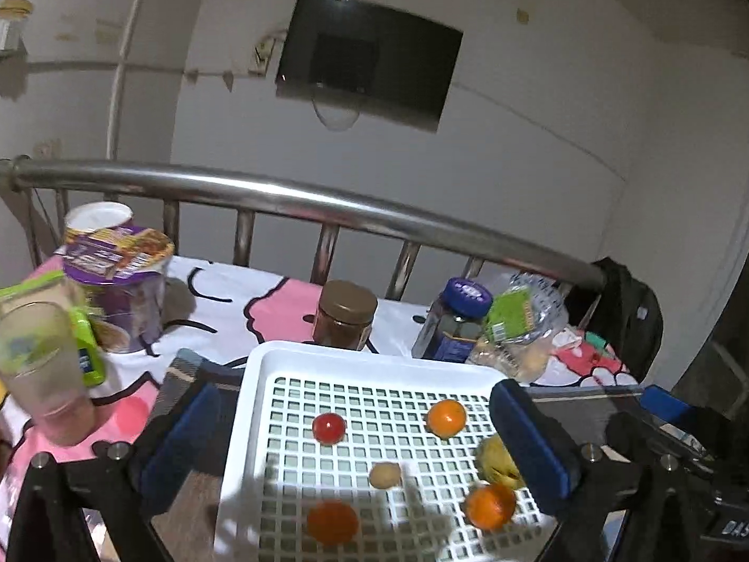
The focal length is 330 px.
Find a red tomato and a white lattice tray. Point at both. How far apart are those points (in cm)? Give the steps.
Red tomato: at (328, 429), depth ≈ 26.0 cm
White lattice tray: at (253, 399), depth ≈ 26.5 cm
Offset in the image plane ≈ 7.0 cm
Depth offset = 26.5 − 26.0 = 0.5 cm
Distance = √(offset in the image plane² + depth offset²) = √(7.0² + 0.5²) = 7.0 cm
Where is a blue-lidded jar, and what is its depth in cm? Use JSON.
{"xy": [457, 320], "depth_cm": 36.6}
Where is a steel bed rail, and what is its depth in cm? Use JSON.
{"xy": [306, 199], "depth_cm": 49.1}
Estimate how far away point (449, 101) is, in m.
1.319
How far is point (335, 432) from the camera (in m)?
0.262
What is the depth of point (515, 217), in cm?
163.3
